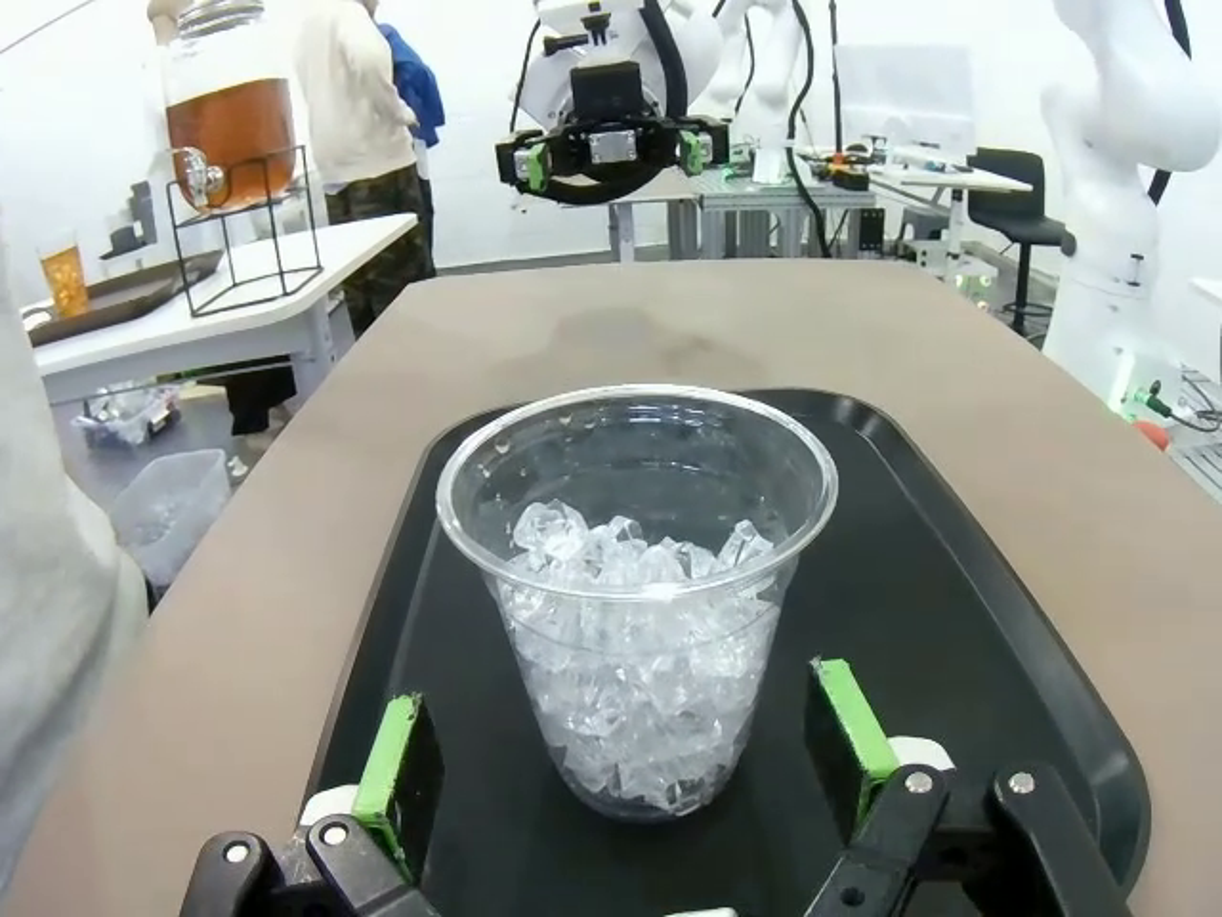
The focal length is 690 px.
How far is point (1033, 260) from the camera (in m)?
3.379
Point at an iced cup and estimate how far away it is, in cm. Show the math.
Position in the image: (634, 520)
Opposite edges: (544, 740), (677, 386)
Size in pixels = √((677 - 544)² + (740 - 386)²) = 378 px
Real size ≈ 10.7 cm
Depth = focal length × real size / size in pixels = 690 × 10.7 / 378 = 19.5 cm
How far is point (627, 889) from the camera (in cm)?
17.6
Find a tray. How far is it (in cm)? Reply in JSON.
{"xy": [902, 591], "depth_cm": 27.4}
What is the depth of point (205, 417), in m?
2.383
